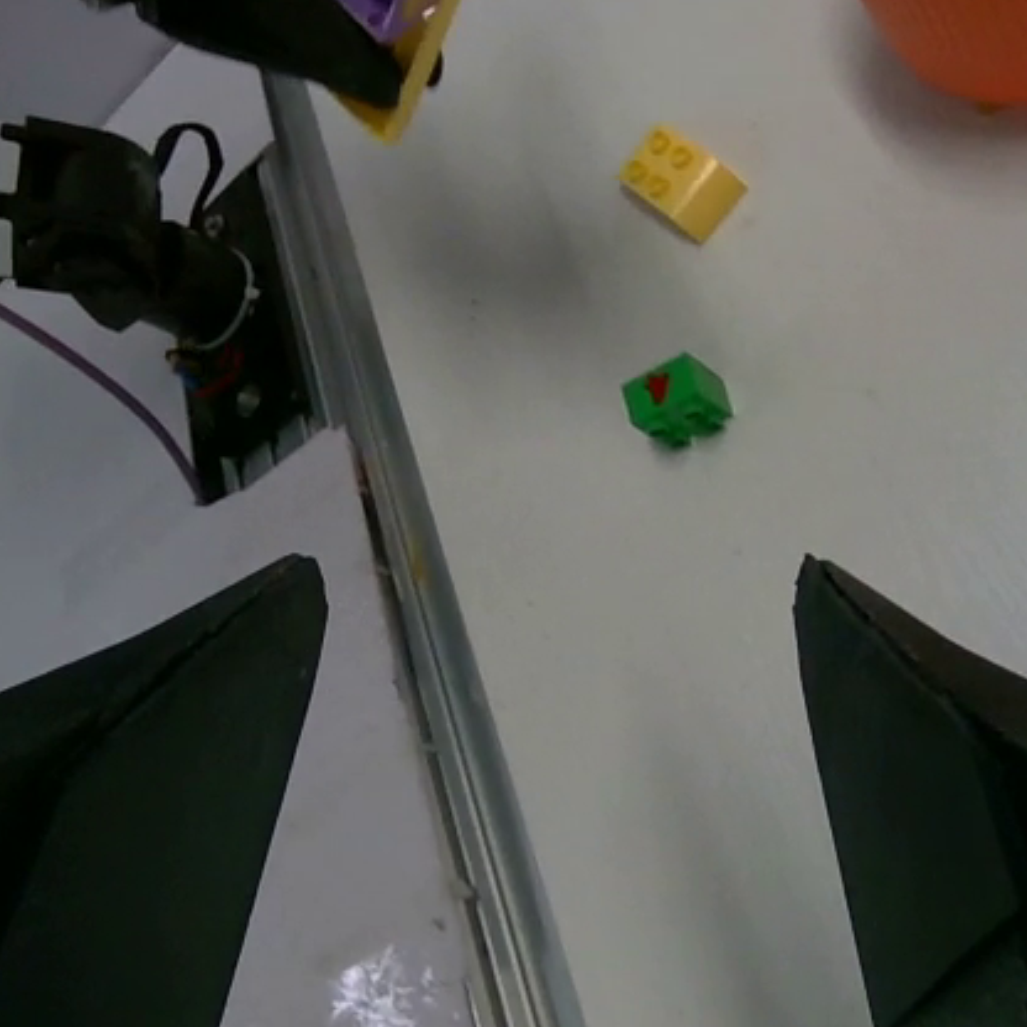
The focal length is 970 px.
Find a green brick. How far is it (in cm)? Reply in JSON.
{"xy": [680, 406], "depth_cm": 38.1}
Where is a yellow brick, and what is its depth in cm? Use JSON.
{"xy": [667, 174], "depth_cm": 42.8}
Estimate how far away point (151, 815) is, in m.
0.092
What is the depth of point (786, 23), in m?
0.437
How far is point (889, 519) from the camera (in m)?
0.351
